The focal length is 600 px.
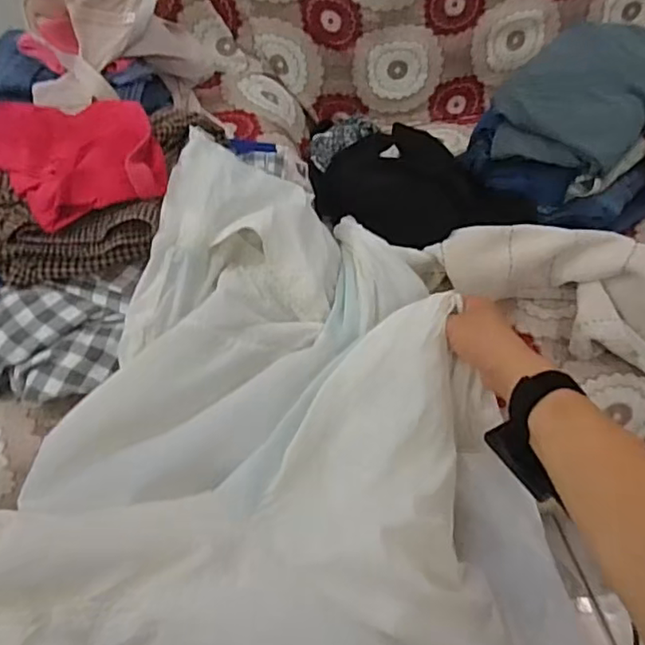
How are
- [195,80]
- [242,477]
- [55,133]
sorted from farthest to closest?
[195,80] → [55,133] → [242,477]

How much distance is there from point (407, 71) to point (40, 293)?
0.77 meters

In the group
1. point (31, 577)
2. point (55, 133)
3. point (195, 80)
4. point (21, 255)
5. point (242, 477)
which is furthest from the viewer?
point (195, 80)

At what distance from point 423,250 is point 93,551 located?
471mm

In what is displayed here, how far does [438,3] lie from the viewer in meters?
1.00

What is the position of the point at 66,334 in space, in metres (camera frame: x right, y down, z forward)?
(-0.250, 0.011, 0.579)

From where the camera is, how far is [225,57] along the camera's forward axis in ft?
3.18

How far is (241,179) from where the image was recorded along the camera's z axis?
0.62 metres

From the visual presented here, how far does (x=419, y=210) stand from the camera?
76.6 cm

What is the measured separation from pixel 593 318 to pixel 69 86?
0.70 meters

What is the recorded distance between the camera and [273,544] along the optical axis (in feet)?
1.52

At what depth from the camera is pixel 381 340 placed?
1.806 feet

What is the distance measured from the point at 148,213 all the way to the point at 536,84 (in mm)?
546

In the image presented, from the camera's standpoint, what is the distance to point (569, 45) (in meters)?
0.80

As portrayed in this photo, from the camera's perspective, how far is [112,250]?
0.59 meters

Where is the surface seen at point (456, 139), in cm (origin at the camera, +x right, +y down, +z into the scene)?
(23.3, -32.1, 102.2)

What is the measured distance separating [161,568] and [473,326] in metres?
0.32

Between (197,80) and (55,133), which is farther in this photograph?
(197,80)

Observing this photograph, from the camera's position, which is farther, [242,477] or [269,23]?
[269,23]

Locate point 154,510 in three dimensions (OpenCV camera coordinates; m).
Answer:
(-0.122, 0.134, 0.442)

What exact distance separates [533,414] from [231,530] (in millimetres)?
247

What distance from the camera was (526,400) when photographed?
1.591ft

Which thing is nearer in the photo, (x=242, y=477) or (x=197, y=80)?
(x=242, y=477)
